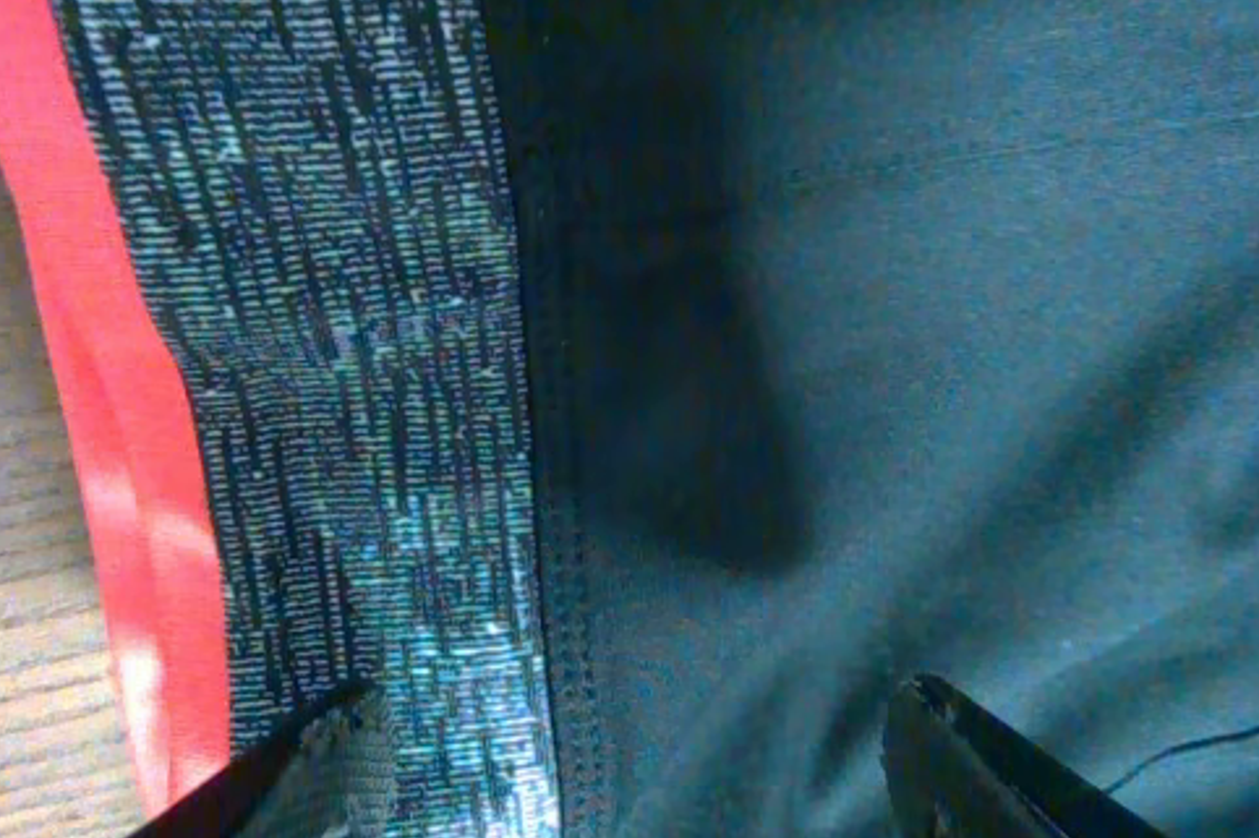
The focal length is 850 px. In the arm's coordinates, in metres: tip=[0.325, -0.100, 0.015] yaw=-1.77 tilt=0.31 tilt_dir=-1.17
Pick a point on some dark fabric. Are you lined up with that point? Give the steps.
Dark fabric: at (993, 220)
Where the gripper would land: (594, 618)
Gap right in the image ≈ 0.056 m
Gap up in the image ≈ 0.054 m
Image right, in the arm's axes = (cos(yaw), sin(yaw)) = (cos(-1.77), sin(-1.77)) = (-0.198, -0.980)
Image up, in the arm's axes = (-sin(yaw), cos(yaw)) = (0.980, -0.198)
Move = gap right × image right + gap up × image up = 0.056 × (-0.198, -0.980) + 0.054 × (0.980, -0.198) = (0.042, -0.066) m
Goal = tip + move = (0.325, -0.100) + (0.042, -0.066) = (0.367, -0.166) m
Length of the move = √(0.042² + (-0.066)²) = 0.078 m
Lined up (within 0.02 m)? 0.078 ≥ 0.02, so no
